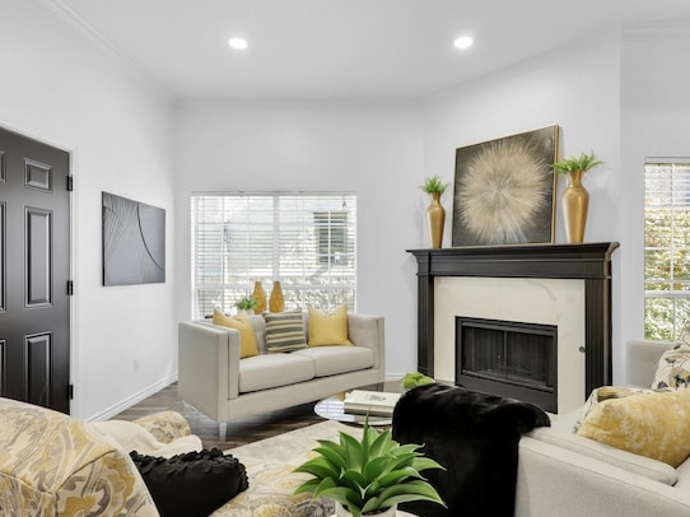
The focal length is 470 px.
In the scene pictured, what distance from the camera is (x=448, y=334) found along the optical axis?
4622mm

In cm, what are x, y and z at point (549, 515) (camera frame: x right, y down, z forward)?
(55, 69, 123)

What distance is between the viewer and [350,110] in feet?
16.6

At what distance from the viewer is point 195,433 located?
3390mm

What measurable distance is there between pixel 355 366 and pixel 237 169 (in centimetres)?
248

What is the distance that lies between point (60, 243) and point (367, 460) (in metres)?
3.08

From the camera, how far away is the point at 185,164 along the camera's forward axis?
516 cm

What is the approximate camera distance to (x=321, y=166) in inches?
200

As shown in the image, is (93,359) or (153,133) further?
(153,133)

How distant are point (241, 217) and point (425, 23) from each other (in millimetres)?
2695

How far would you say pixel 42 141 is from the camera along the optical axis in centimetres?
320

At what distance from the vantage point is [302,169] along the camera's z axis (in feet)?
16.7

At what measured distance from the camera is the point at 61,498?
0.73 m

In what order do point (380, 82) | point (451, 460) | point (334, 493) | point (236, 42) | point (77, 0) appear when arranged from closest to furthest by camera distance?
point (334, 493)
point (451, 460)
point (77, 0)
point (236, 42)
point (380, 82)

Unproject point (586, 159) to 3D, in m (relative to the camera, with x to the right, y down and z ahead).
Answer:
(1.83, -0.75, 3.53)

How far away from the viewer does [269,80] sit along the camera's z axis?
15.1ft

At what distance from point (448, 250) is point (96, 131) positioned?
312 cm

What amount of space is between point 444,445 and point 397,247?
3622 mm

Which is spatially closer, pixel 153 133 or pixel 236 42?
pixel 236 42

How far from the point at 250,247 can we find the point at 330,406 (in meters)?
2.71

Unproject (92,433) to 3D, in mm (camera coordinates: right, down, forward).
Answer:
(-411, 286, 788)

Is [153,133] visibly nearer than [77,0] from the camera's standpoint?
No

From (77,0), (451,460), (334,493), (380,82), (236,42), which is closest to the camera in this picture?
(334,493)
